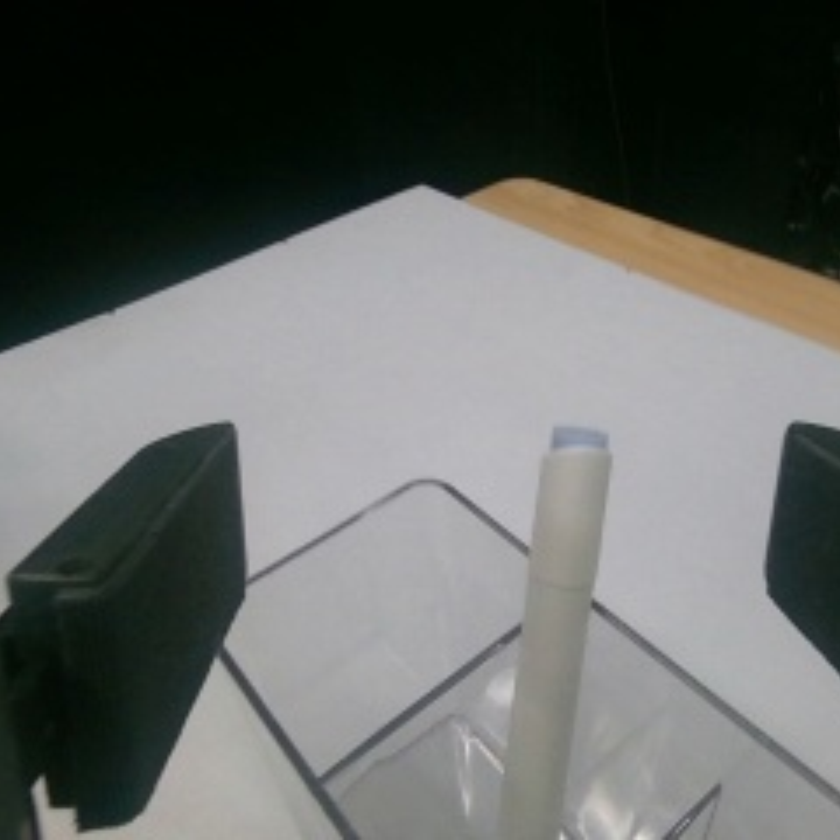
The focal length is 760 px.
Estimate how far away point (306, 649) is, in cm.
16.9
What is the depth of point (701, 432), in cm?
34.2
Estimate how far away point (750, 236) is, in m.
1.63
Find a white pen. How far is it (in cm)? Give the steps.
Pixel: (558, 614)
Opposite edges: (522, 631), (585, 639)
Size in the image = √((585 − 522)² + (639 − 631)²) = 64 px
True size ≈ 1.2 cm
Depth = focal length × true size / size in the image = 760 × 1.2 / 64 = 14.2 cm
